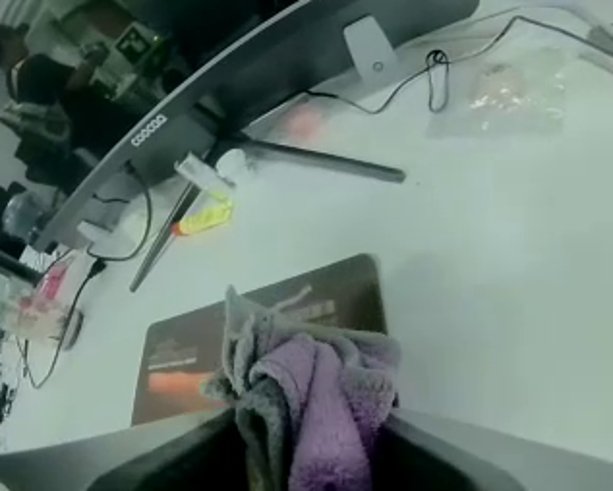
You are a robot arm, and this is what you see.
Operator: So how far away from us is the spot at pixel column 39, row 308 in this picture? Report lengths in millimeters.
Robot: 348 millimeters.
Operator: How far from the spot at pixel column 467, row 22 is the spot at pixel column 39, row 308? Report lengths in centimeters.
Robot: 67 centimeters.
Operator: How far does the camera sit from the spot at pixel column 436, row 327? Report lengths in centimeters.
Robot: 14 centimeters.
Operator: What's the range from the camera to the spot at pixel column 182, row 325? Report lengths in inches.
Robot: 10 inches.
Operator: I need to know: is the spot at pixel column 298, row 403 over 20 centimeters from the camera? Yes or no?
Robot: No.
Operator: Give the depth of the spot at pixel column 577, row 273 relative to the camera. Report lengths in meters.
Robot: 0.11 meters.
